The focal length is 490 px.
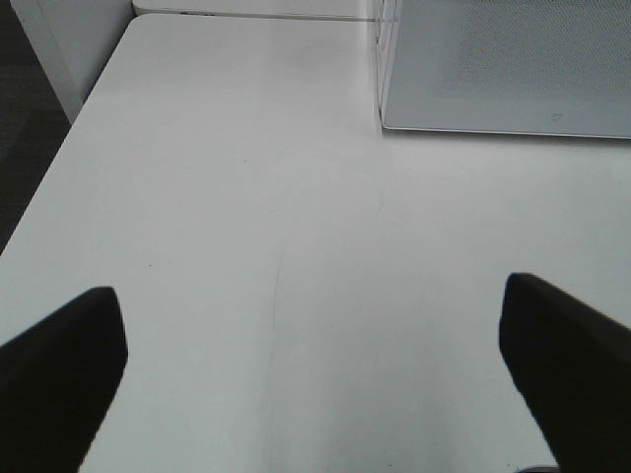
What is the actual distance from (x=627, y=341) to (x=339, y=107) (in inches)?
20.27

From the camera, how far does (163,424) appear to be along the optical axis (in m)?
0.35

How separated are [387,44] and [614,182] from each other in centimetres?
27.4

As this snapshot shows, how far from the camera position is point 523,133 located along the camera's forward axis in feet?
1.74

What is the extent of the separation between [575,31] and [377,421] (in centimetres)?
37.1

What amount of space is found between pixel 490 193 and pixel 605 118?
0.15m

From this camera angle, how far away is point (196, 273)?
430mm

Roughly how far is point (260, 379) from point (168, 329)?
0.288 ft

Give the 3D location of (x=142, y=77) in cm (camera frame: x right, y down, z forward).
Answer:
(-21.4, -17.2, 61.2)

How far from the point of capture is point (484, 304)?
415mm

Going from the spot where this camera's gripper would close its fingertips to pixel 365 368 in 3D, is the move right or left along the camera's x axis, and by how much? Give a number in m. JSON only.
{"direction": "right", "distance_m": 0.040}

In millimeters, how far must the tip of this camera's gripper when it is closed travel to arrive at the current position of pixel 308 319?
288

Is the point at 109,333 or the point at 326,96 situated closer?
the point at 109,333

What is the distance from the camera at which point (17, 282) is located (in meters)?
0.42

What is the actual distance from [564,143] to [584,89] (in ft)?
0.25

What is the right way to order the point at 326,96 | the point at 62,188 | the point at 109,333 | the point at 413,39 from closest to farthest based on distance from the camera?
the point at 109,333
the point at 413,39
the point at 62,188
the point at 326,96

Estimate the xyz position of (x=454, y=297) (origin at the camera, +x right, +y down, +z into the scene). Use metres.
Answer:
(0.120, 0.070, 0.419)

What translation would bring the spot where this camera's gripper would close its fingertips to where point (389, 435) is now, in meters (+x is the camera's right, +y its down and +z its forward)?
(0.054, 0.124, 0.226)

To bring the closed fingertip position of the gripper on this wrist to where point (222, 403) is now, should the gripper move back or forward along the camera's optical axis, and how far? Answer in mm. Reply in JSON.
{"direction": "forward", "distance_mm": 238}

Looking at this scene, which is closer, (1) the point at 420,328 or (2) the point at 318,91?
(1) the point at 420,328

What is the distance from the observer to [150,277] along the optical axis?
0.43 metres

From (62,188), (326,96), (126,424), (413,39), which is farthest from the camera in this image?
(326,96)

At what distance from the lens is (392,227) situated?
1.531 ft

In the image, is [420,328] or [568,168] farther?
[568,168]

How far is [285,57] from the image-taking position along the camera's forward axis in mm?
644

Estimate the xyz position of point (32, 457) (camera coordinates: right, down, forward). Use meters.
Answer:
(-0.048, 0.042, 0.084)

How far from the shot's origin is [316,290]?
0.42 metres
